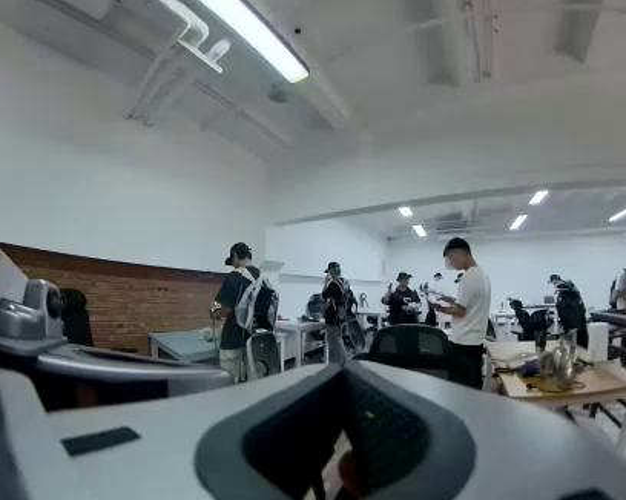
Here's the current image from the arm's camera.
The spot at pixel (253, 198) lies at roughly 3.07 m from the camera.
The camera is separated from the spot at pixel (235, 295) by 1.90 m.
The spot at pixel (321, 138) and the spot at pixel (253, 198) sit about 1.18 m from each other.
